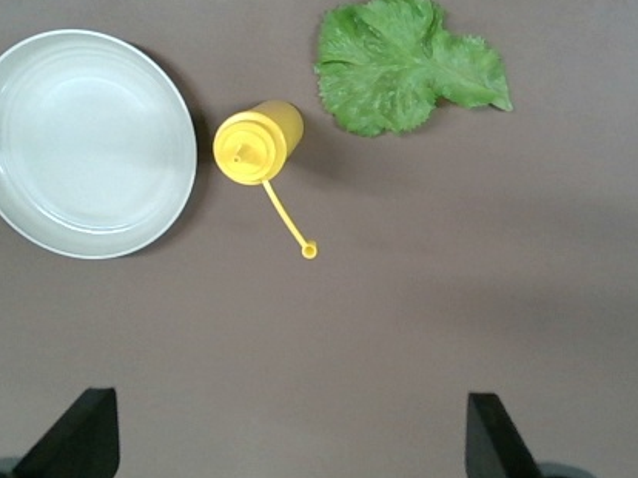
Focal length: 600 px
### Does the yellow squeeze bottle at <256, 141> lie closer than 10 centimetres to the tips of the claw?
No.

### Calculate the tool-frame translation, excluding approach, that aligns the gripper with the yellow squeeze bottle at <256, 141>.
4 centimetres left, then 7 centimetres up.

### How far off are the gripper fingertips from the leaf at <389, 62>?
Roughly 37 centimetres.

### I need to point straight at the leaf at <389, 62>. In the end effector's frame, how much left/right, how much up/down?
6 centimetres right, then 13 centimetres up.

